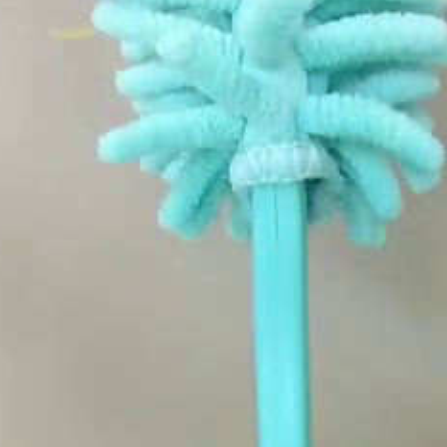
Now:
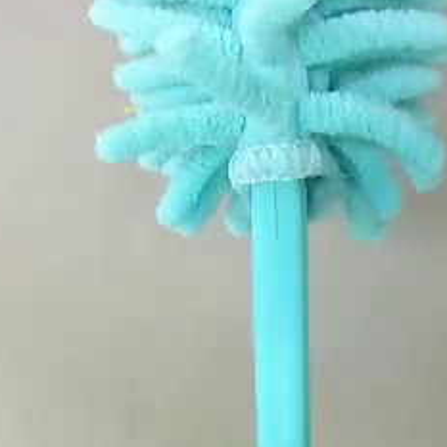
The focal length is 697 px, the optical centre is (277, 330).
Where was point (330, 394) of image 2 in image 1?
[202, 295]
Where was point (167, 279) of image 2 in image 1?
[73, 186]
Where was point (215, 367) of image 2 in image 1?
[103, 267]
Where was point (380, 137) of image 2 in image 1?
moved
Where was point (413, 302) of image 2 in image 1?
hidden
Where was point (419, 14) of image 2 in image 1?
moved
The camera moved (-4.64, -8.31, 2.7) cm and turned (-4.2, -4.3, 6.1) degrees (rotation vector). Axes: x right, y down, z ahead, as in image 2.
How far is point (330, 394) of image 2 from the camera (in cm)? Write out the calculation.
In image 1: (202, 295)
Lens distortion: small
Without the rotation = (202, 295) rotated by (4.2, 4.3, -6.1) degrees = (248, 249)
Parallax in y = 249 - 394 = -145 px
Pixels from centre = 249 - 330 = -81 px
Depth = (focal length * move down - pixels from centre * move ahead) / parallax = (697 * (-8.31) - (-81) * 2.7) / (-145) = (-5792.07 - (-218.7)) / (-145) = -5573.37 / (-145) = 38.4 cm
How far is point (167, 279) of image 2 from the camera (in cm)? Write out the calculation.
In image 1: (73, 186)
Lens distortion: too large to triangulate
Depth ~ 41.3 cm
